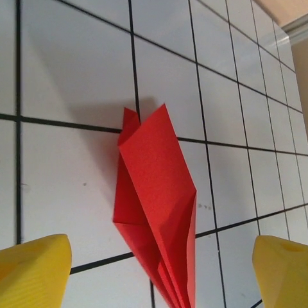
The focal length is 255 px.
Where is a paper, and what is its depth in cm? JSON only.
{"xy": [155, 186], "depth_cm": 19.7}
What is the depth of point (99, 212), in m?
0.188
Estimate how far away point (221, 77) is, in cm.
34.7
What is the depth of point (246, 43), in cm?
42.7
